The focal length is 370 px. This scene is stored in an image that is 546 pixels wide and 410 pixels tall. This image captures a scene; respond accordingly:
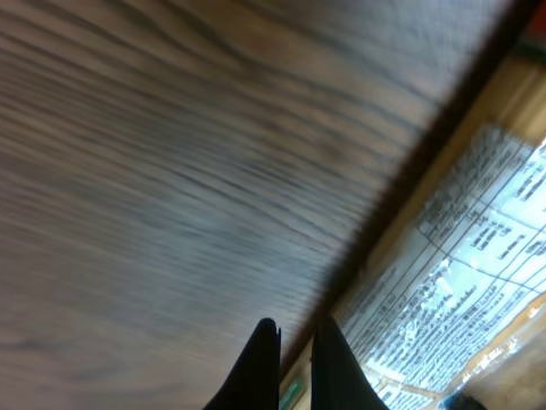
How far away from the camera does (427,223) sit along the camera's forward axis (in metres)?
0.102

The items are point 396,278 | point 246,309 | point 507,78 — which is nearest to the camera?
point 507,78

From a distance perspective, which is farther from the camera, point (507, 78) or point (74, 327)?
point (74, 327)

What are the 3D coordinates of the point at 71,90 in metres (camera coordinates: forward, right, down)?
(0.116, -0.062, -0.035)

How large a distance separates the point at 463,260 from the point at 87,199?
12.5 centimetres

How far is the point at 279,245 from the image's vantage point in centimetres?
13.7

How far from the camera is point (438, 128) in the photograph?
11.1 centimetres

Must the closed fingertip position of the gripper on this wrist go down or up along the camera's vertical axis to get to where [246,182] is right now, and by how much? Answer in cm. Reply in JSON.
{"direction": "up", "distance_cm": 4.1}

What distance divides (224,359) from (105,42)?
0.135 metres

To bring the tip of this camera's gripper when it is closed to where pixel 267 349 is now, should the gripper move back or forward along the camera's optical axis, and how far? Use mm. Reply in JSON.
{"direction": "back", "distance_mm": 20}

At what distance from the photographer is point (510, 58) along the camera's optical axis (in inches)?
3.51

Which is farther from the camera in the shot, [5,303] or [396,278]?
[5,303]

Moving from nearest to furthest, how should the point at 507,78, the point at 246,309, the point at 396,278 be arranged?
the point at 507,78, the point at 396,278, the point at 246,309

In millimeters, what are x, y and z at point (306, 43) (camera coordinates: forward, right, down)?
(104, 10, -45)

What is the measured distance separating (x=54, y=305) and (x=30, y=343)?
31 millimetres

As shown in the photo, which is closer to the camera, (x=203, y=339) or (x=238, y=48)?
(x=238, y=48)

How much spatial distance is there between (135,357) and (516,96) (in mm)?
179

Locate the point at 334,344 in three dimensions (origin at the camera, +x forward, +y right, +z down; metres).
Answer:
(0.075, 0.013, 0.029)

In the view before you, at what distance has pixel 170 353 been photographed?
17.0cm

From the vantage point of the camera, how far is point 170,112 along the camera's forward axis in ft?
0.382

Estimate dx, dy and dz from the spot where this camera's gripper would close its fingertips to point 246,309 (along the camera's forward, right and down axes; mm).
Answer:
(58, -14, 9)

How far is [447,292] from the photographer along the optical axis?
0.334 ft

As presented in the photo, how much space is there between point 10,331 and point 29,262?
4.6 centimetres

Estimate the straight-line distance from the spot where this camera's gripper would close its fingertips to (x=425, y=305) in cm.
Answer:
4.3

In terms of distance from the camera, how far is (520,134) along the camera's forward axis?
0.274 ft

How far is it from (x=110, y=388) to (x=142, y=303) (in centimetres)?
6.5

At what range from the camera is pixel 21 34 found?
109 millimetres
